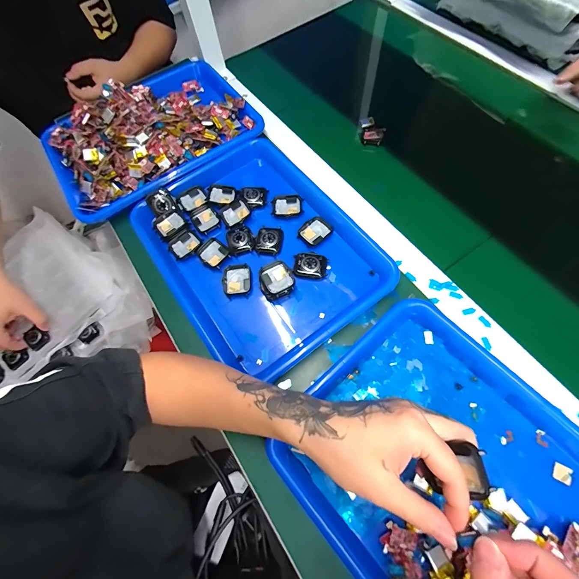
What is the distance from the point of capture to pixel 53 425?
9.77 inches

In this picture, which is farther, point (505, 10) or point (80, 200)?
point (505, 10)

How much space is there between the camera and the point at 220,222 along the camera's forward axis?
0.44m

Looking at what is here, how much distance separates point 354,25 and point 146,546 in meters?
1.04

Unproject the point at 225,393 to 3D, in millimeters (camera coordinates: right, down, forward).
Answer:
(-59, 96, 275)

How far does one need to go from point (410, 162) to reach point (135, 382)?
68.12 inches

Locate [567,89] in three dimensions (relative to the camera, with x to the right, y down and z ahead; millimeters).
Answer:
(417, -300, 447)

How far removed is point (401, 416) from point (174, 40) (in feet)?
3.23

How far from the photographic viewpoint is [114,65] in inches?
25.88

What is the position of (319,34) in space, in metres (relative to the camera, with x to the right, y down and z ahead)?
(0.070, -0.603, 0.703)

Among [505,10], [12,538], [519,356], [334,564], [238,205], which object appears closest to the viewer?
[12,538]

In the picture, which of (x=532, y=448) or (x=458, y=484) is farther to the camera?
(x=532, y=448)

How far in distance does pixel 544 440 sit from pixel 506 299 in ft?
0.64

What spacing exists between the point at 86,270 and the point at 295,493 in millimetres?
587

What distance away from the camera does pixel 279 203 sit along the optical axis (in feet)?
1.48

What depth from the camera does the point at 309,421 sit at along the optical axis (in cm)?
23.3

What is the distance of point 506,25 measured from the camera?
0.54m

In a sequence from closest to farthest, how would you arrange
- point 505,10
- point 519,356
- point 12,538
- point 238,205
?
point 12,538 < point 519,356 < point 238,205 < point 505,10

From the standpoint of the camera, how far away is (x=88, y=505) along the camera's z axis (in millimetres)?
252

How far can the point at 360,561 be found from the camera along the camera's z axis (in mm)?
289

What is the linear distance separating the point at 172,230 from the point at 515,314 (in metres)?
0.51

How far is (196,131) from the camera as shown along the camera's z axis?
0.48 meters

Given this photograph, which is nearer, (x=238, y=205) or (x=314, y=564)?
(x=314, y=564)
